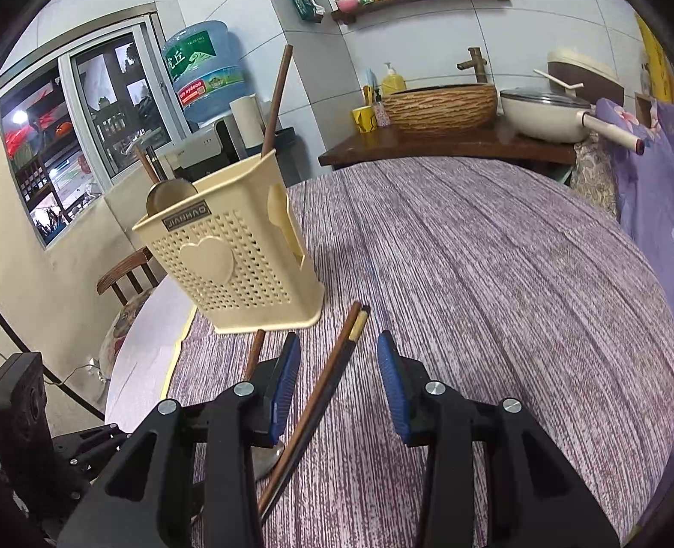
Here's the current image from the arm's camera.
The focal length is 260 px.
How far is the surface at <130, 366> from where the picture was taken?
about 0.275 m

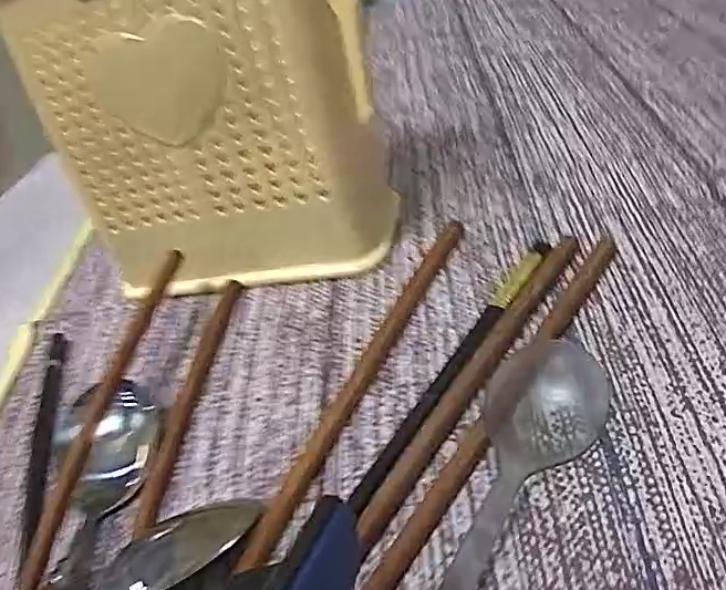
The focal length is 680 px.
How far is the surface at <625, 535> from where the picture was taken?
about 0.156 m

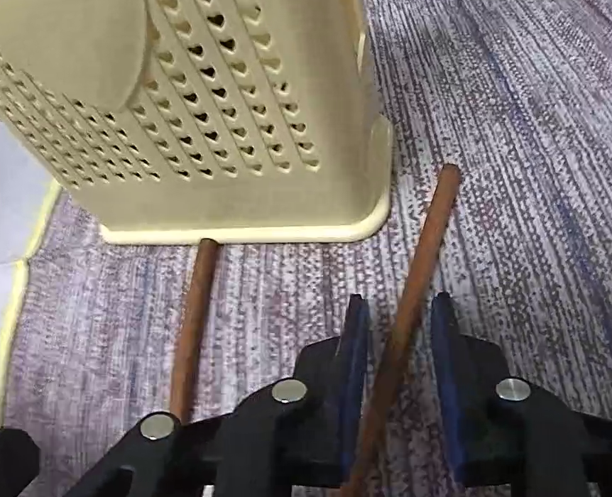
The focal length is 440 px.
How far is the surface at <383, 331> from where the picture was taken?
about 0.130 m

